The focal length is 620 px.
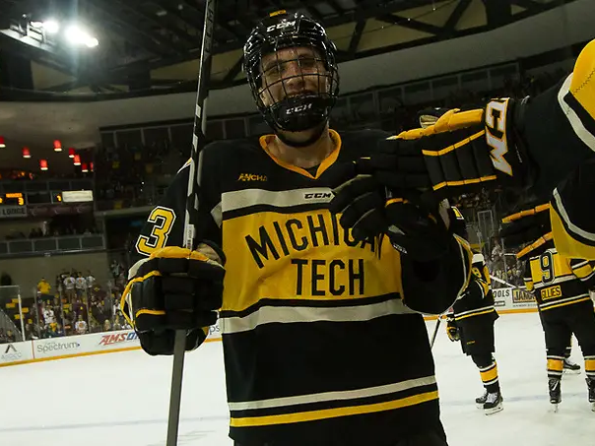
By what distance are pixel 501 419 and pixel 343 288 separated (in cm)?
289

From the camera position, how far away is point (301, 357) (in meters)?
1.17

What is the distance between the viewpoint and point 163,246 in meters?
1.34

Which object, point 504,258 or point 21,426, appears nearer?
point 21,426

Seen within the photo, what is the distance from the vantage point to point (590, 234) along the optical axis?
839mm

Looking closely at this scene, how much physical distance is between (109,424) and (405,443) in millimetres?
3880

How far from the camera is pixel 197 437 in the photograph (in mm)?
3905

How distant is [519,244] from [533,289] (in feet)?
10.6

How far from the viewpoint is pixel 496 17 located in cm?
1127

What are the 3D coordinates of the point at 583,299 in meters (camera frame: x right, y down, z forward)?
(1.77, 0.48, 3.79)

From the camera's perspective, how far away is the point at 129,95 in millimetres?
14756

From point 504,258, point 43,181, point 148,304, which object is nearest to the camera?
point 148,304

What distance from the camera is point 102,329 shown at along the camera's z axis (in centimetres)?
1019

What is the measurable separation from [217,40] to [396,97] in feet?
14.0

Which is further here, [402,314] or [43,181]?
[43,181]

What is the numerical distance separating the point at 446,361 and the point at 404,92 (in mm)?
9533

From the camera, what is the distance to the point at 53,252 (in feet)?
52.1

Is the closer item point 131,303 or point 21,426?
point 131,303

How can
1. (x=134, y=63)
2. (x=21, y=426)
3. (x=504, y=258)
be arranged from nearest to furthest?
(x=21, y=426)
(x=504, y=258)
(x=134, y=63)

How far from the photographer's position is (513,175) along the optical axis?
810mm

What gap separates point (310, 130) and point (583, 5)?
9835 mm

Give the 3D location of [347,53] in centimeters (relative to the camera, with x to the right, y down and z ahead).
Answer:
(105, -358, 1299)

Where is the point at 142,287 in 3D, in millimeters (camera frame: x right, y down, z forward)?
(-289, 121, 1154)
